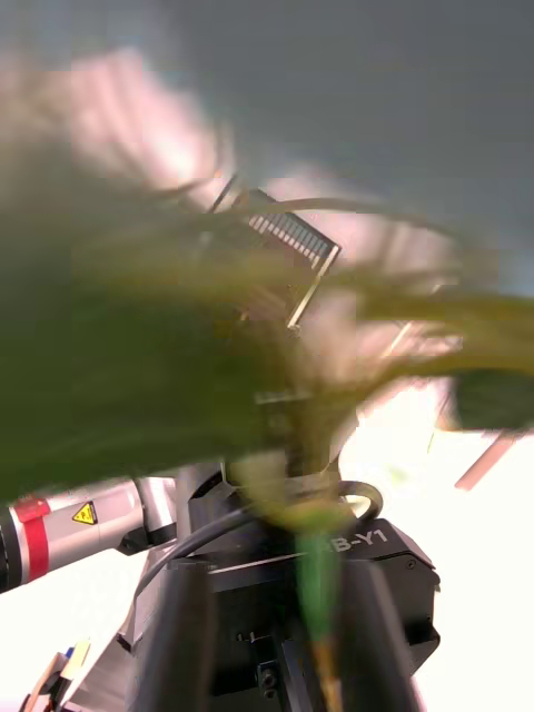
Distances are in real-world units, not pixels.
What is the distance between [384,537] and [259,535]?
51mm

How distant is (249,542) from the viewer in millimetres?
176

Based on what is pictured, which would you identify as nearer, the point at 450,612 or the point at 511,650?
the point at 511,650

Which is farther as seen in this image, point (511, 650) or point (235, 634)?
point (511, 650)

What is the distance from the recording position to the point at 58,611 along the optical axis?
9.825 feet

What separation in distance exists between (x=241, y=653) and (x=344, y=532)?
0.060 m

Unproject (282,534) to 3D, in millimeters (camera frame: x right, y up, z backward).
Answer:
(8, -73, -180)

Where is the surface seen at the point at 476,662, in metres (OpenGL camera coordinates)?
(0.241, -0.341, -0.483)

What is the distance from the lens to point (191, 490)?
0.750 feet

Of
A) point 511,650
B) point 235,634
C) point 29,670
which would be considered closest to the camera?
point 235,634

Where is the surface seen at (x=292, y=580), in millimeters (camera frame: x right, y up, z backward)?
(11, -83, -163)

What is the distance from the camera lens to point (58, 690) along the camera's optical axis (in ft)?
9.103

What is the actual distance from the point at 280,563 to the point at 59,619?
3.629 m

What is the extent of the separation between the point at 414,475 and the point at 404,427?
0.138m

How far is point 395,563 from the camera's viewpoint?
16.7 centimetres

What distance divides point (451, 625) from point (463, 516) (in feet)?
0.461

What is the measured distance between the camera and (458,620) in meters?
0.531

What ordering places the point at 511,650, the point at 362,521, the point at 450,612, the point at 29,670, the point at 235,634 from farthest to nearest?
the point at 29,670 → the point at 450,612 → the point at 511,650 → the point at 362,521 → the point at 235,634

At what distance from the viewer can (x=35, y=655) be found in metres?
3.069

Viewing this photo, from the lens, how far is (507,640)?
1.532 feet

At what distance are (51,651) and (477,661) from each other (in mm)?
3564

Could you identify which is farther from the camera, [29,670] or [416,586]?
[29,670]

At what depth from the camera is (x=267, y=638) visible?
16.3 centimetres
